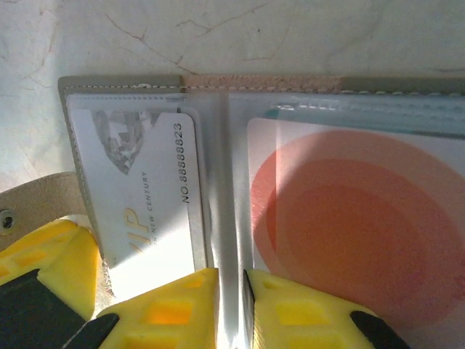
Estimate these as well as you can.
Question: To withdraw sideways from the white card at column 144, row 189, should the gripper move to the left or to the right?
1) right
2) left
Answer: 1)

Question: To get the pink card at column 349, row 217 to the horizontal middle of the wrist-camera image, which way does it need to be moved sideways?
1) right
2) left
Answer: 2)

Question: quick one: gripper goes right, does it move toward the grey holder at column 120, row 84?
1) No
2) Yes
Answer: 1)

